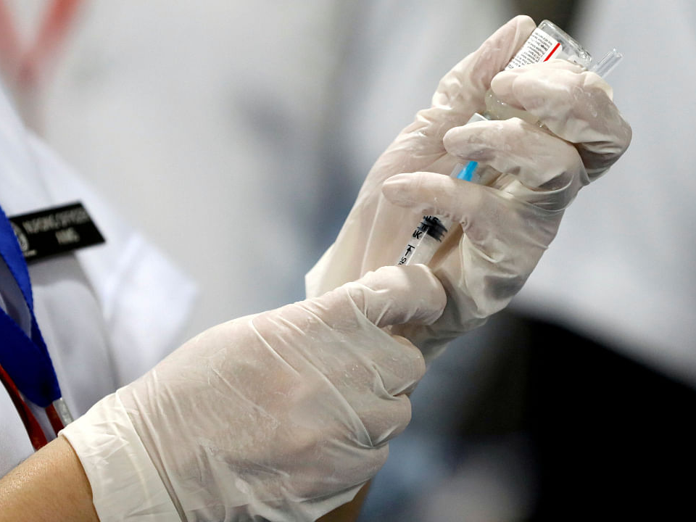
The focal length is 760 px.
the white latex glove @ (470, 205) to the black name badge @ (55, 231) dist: 22.5 cm
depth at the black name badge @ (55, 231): 38.8 cm
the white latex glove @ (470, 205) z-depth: 30.5 cm
